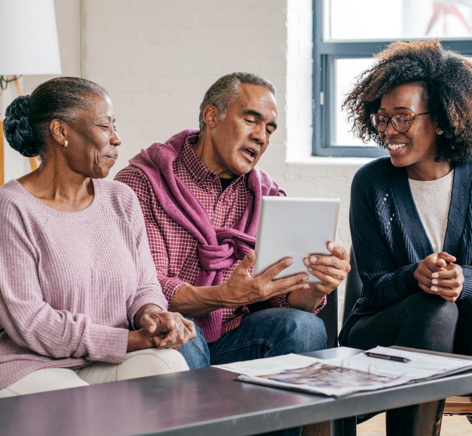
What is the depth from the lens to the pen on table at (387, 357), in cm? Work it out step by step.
Edges: (364, 353), (410, 361)
Actual span across the line of sight ≈ 10.0 cm
Span in pixels = √((410 - 364)² + (361 - 353)²) = 47 px
Focal length ≈ 1110 px
Depth = focal length · actual span / span in pixels = 1110 · 10.0 / 47 = 236.2 cm
